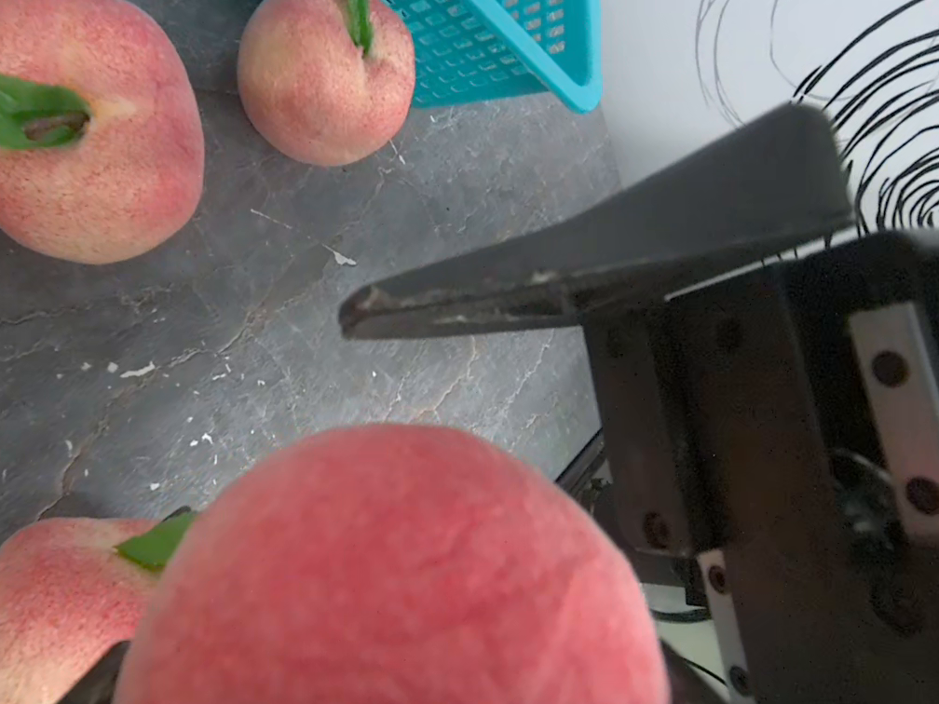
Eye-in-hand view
From the camera's viewpoint, would 'go right of the pale pink peach at <100, 198>' be a good hint for finding the pink-red peach at <391, 691>?
yes
Sweeping your gaze from the left side of the picture, which of the pink-red peach at <391, 691> or the pale pink peach at <100, 198> would you notice earlier?
the pale pink peach
